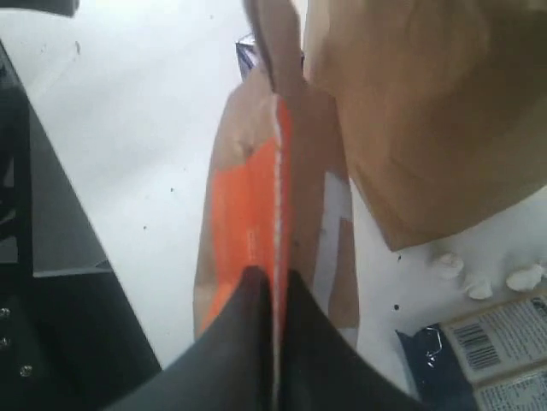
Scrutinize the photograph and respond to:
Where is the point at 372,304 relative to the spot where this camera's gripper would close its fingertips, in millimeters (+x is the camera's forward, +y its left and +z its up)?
(234, -85, -67)

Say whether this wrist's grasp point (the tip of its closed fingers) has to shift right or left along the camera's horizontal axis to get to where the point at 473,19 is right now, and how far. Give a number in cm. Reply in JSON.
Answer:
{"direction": "right", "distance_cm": 7.5}

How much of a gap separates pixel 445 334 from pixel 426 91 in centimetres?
21.6

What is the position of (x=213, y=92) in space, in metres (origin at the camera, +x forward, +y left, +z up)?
(0.447, 0.062, 0.099)

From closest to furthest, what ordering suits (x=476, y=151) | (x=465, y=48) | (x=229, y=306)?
(x=229, y=306) < (x=465, y=48) < (x=476, y=151)

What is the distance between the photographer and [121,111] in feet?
1.452

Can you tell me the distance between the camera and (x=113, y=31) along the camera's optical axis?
48.6 centimetres

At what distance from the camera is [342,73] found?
301mm

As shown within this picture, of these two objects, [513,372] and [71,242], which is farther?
[71,242]

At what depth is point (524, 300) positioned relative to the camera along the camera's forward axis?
0.335 metres

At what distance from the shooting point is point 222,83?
0.452 m

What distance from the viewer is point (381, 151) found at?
11.13 inches

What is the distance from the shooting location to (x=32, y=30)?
0.494 m

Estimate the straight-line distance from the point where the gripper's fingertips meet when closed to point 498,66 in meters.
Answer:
0.126

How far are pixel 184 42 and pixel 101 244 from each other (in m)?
0.239

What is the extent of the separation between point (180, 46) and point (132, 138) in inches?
4.83

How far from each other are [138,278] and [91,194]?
0.098m

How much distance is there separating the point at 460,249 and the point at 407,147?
16.4 cm

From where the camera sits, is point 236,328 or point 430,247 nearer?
point 236,328

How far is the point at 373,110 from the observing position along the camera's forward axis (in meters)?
0.271

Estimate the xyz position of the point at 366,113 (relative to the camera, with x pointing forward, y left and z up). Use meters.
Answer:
(0.285, -0.064, 0.049)

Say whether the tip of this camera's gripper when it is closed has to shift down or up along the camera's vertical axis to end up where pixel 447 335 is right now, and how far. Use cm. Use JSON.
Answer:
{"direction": "down", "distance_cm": 8.4}

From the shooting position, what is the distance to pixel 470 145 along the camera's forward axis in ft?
0.710

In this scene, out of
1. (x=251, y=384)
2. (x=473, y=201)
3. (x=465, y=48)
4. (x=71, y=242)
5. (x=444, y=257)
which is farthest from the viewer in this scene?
(x=71, y=242)

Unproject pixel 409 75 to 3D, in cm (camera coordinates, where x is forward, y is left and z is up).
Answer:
(21.4, -7.0, 5.6)

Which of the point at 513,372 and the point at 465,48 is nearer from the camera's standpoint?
the point at 465,48
